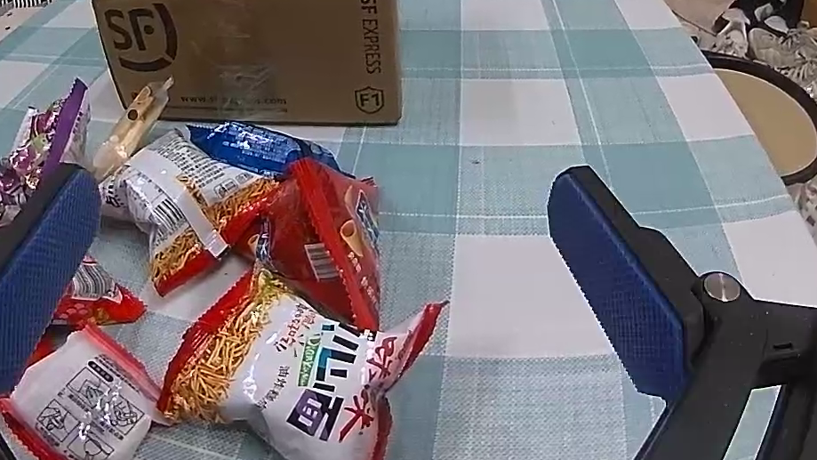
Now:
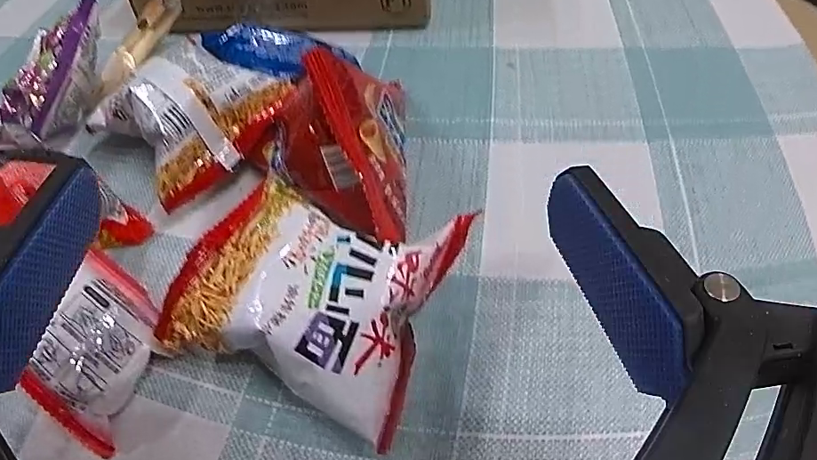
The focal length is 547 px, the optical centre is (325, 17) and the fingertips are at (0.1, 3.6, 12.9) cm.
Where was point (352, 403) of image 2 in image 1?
out of view
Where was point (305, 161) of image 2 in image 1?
[289, 255]
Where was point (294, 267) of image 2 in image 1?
[285, 350]
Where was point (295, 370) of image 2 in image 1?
[287, 438]
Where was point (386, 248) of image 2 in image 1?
[365, 335]
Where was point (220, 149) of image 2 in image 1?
[209, 239]
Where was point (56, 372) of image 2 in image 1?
[64, 438]
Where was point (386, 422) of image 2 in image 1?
out of view
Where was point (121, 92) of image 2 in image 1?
[115, 181]
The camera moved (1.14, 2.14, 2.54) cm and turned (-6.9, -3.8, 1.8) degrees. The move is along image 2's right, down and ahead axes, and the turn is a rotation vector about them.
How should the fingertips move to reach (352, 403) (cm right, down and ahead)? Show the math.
In image 1: out of view, so can't triangulate
Depth by eye ≈ 14.7 cm
Right of the camera ≈ 0.9 cm
Down from the camera ≈ 12.7 cm
Offset = (right, down, depth) − fingertips = (0.9, 12.7, 14.7) − (0.1, 3.6, 12.9) = (0.8, 9.1, 1.8) cm
Is that point where the fingertips would close? no
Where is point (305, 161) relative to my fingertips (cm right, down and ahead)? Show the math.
In image 1: (289, 255)
Lens distortion: large, but it mostly cancels out here
With the camera's turn undone = (289, 255) rotated by (6.9, 3.8, -1.8) degrees = (332, 180)
Shift in x = 332 − 305 = 27 px
Pixels from centre = 332 − 325 = 7 px
Depth = (focal length × move right − pixels from centre × move ahead) ÷ shift = (547 × 1.14 − 7 × 2.54) ÷ 27 = (623.58 − 17.78) ÷ 27 = 605.8 ÷ 27 = 22.4 cm
Right of the camera = (x − centre x) × depth ÷ focal length = (305 − 325) × 22.4 ÷ 547 = -0.8 cm
Down from the camera = (y − centre y) × depth ÷ focal length = (161 − 17) × 22.4 ÷ 547 = 5.9 cm
Offset = (right, down, depth) − fingertips = (-0.8, 5.9, 22.4) − (0.1, 3.6, 12.9) = (-0.9, 2.3, 9.5) cm
Is that point where the fingertips would close? no
